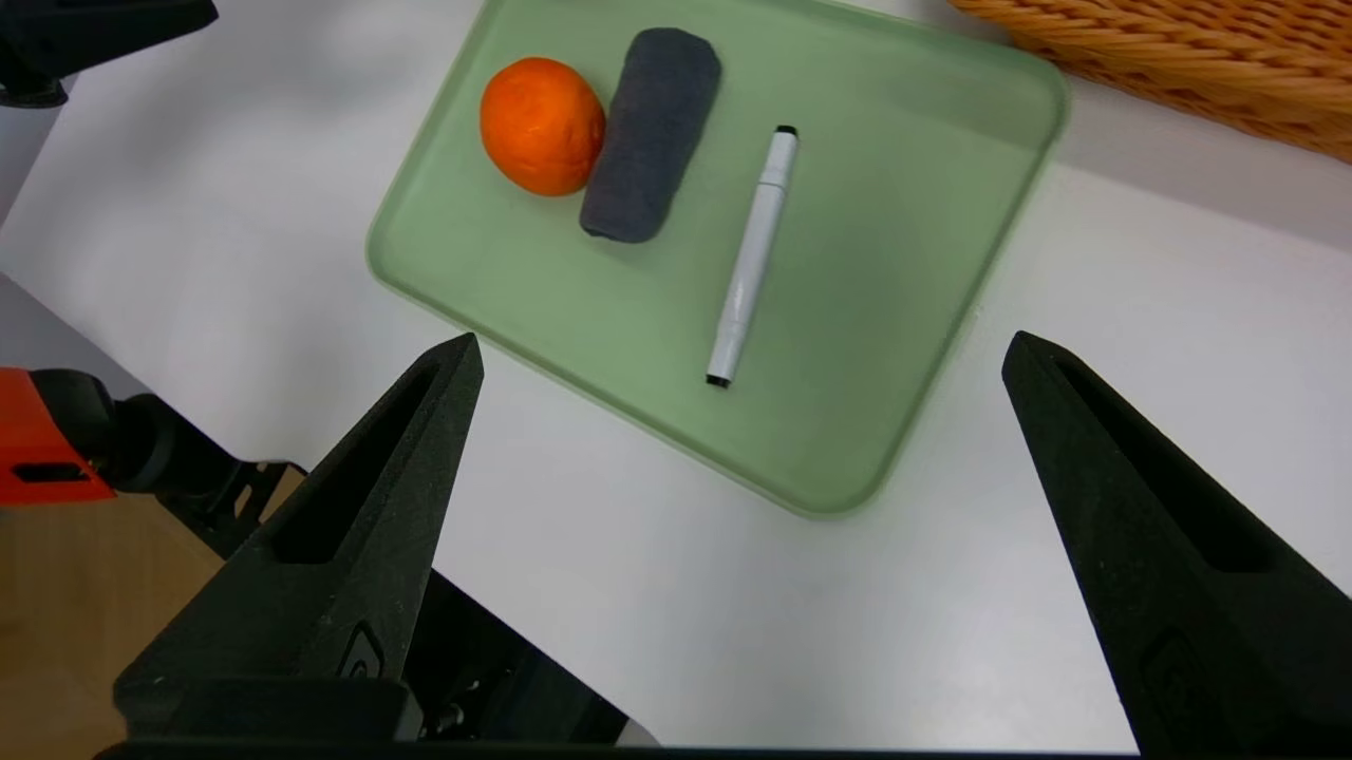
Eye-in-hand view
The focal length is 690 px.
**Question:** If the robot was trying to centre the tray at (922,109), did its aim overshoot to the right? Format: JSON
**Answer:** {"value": "no"}

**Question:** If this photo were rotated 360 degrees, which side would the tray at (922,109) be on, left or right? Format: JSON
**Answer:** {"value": "right"}

